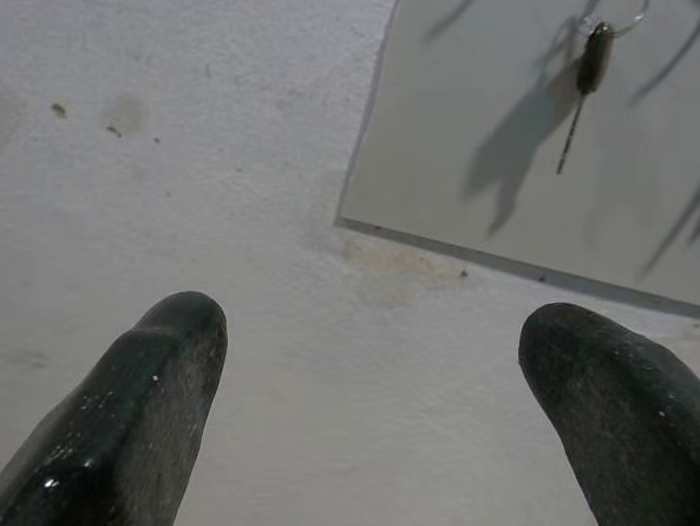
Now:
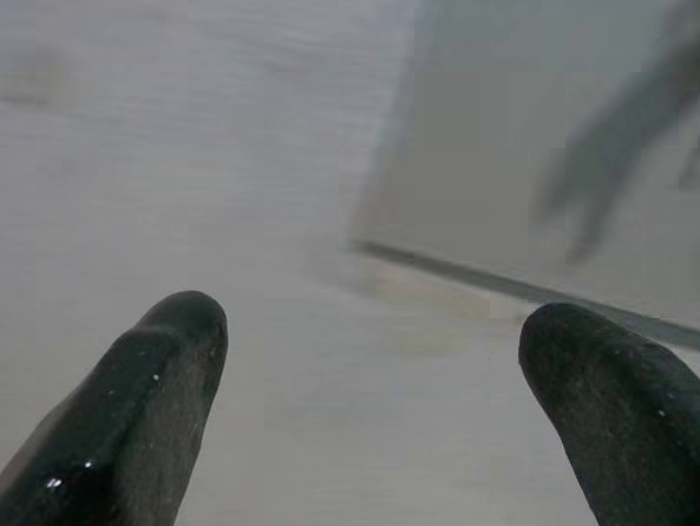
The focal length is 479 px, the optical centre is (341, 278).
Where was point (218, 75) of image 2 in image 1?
[123, 90]
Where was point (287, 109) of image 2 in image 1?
[177, 110]
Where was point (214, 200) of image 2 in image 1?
[134, 185]
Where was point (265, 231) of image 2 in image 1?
[176, 204]
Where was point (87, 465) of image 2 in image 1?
on the gripper
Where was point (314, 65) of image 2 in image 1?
[191, 75]
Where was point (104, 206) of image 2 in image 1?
[56, 197]
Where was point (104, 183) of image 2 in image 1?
[53, 180]
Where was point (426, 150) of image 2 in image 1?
[287, 129]
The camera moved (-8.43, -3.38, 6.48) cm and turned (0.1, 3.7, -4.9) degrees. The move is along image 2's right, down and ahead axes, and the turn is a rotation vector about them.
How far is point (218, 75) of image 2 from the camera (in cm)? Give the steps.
Same point in image 1: (123, 90)
Lens distortion: small
Without the rotation = (123, 90) rotated by (-0.1, -3.7, 4.9) degrees = (102, 65)
Parallax in x = 102 - 218 = -116 px
Pixels from centre = 102 - 341 = -239 px
Depth = (focal length * move right - pixels from centre * move ahead) / parallax = (479 * (-8.43) - (-239) * 6.48) / (-116) = (-4037.97 - (-1548.72)) / (-116) = -2489.25 / (-116) = 21.5 cm
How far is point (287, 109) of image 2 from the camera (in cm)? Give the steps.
Same point in image 1: (177, 110)
Lens distortion: small
Without the rotation = (177, 110) rotated by (-0.1, -3.7, 4.9) degrees = (157, 92)
Parallax in x = 157 - 287 = -130 px
Pixels from centre = 157 - 341 = -184 px
Depth = (focal length * move right - pixels from centre * move ahead) / parallax = (479 * (-8.43) - (-184) * 6.48) / (-130) = (-4037.97 - (-1192.32)) / (-130) = -2845.65 / (-130) = 21.9 cm
